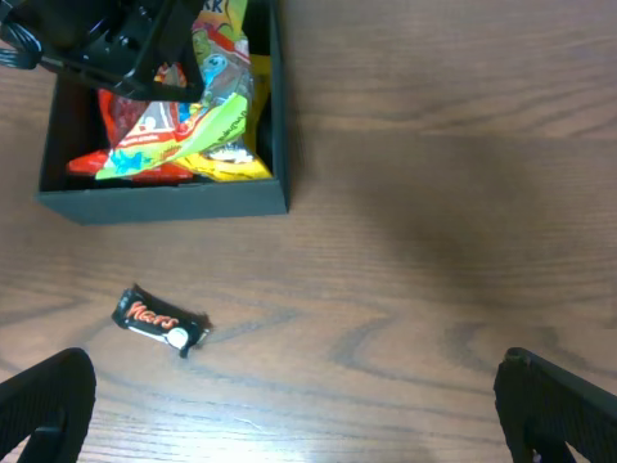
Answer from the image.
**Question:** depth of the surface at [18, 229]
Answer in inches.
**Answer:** 15.6 inches

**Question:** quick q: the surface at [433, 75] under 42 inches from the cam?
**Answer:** yes

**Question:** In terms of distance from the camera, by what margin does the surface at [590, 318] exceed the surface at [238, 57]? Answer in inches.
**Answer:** 2.9 inches

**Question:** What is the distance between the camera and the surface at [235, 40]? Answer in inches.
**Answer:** 11.2 inches

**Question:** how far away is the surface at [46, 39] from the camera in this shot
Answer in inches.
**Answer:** 7.2 inches

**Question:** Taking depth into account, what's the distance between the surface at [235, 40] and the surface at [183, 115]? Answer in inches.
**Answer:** 2.5 inches

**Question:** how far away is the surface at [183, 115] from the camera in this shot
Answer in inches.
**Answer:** 11.1 inches

